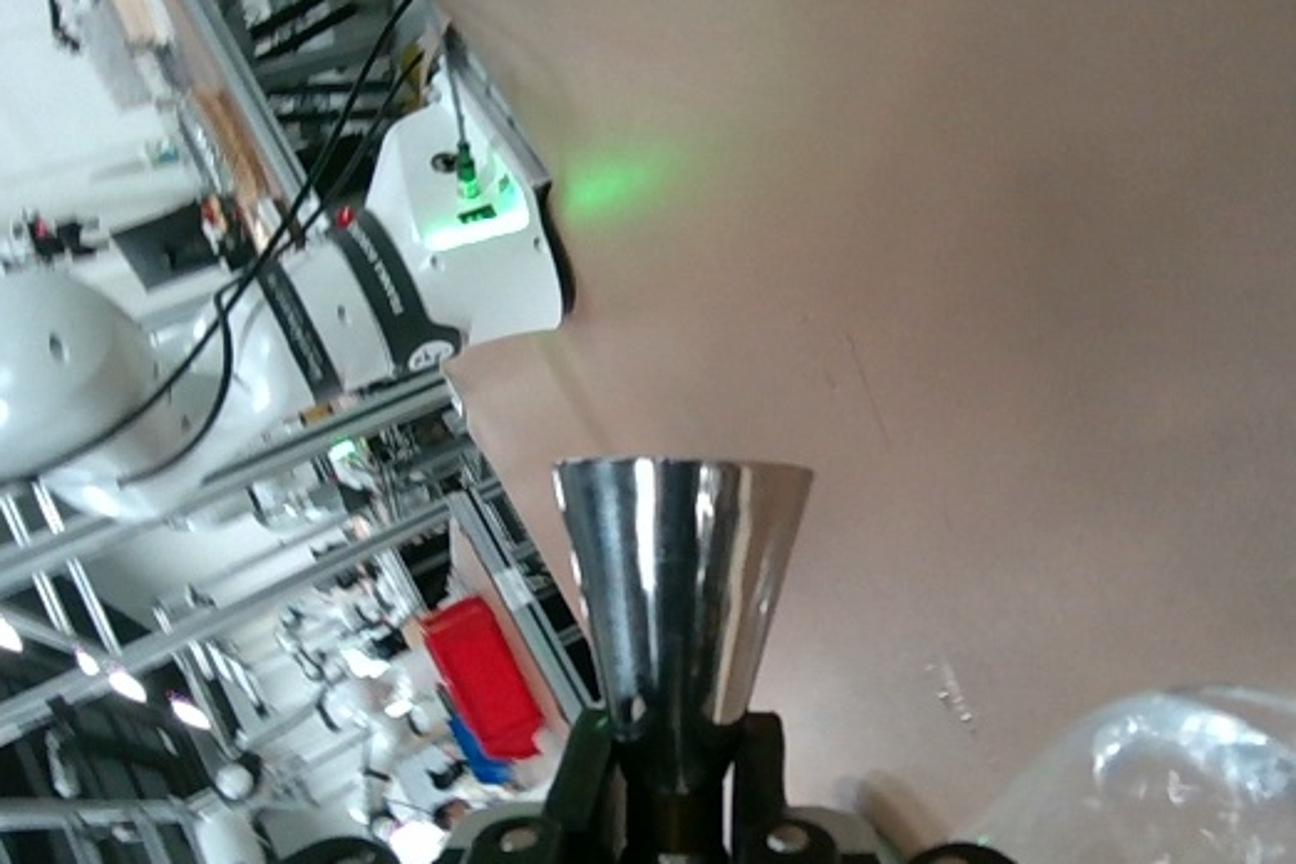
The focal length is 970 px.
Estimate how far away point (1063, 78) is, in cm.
29.3
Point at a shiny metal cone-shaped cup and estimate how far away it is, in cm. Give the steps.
Location: (684, 542)
Edge pixels: (669, 793), (684, 461)
Apparent span = sqrt((684 - 669)**2 + (793 - 461)**2) = 332 px
Real span ~ 5.1 cm
Depth = focal length * real span / apparent span = 970 * 5.1 / 332 = 14.9 cm
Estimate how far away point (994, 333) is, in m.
0.371
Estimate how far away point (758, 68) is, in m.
0.424
